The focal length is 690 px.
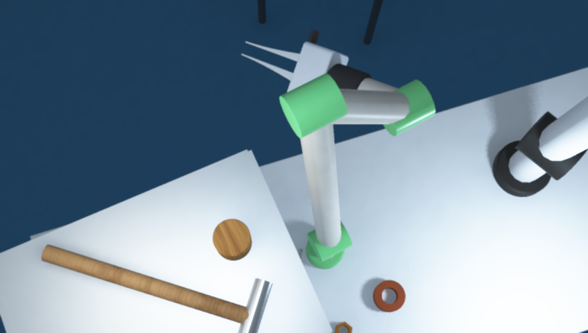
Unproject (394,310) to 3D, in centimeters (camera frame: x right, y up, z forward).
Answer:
(20.0, -28.5, 136.5)

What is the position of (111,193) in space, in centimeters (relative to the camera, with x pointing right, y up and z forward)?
(-60.5, -9.1, 228.4)

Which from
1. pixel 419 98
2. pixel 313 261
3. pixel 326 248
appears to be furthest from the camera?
pixel 313 261

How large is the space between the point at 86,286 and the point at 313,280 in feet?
1.715

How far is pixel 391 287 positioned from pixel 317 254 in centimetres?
20.4

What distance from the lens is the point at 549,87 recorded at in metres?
1.516

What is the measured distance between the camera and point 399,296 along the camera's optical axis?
4.502 ft

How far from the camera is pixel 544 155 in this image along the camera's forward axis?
49.21 inches

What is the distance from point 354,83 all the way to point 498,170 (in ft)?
1.846

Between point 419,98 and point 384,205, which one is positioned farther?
point 384,205

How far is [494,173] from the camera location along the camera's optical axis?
1.447 meters

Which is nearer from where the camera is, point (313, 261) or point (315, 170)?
point (315, 170)

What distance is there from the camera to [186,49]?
7.951 ft

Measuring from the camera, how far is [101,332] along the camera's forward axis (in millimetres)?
987

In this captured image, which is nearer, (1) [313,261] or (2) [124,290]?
(2) [124,290]

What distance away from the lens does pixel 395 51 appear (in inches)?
95.94

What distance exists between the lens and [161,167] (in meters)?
2.311

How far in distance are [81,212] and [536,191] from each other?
4.818 ft

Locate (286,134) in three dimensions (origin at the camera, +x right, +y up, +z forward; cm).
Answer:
(-2.7, 10.7, 234.9)

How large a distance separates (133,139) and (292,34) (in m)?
0.668

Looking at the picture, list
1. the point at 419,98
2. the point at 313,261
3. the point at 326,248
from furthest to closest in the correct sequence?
the point at 313,261 → the point at 326,248 → the point at 419,98

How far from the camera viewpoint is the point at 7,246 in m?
2.232

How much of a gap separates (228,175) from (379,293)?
48.4cm
